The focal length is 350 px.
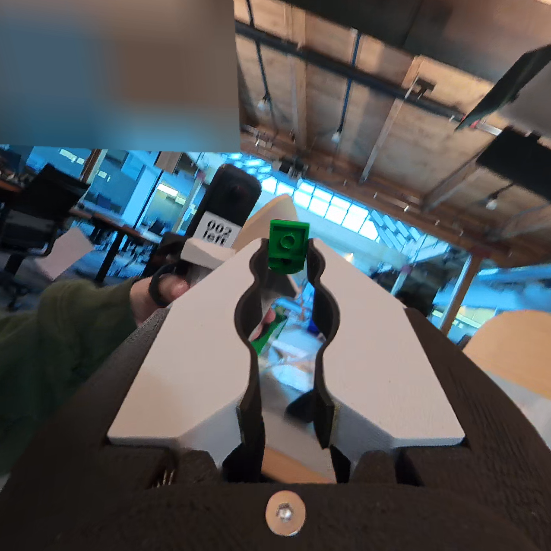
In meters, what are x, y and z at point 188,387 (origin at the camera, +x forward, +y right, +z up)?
(0.075, -0.018, -0.024)

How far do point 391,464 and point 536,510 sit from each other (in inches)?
0.87

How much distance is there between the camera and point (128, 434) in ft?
0.217

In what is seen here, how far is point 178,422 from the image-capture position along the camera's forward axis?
0.068 m

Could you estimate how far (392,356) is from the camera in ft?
0.261

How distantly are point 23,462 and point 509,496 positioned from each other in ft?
0.269

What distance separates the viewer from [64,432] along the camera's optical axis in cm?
6.7

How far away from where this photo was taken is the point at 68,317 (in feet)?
0.968

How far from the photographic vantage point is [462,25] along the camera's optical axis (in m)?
1.791

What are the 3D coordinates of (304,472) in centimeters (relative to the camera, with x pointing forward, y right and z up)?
(45.2, 3.9, -25.5)

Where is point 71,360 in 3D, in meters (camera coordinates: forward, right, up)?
(0.289, -0.164, -0.068)

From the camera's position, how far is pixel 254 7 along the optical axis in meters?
3.645

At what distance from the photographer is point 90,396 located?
0.074 m

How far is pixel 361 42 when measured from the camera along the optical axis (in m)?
3.381
